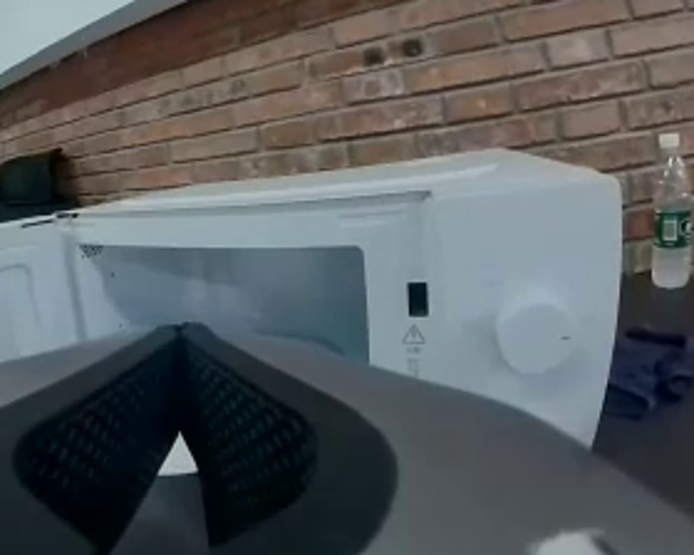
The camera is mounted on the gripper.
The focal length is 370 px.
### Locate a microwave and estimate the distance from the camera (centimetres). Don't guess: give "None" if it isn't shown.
(387, 258), 25.0 cm

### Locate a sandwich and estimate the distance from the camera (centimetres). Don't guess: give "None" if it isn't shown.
None

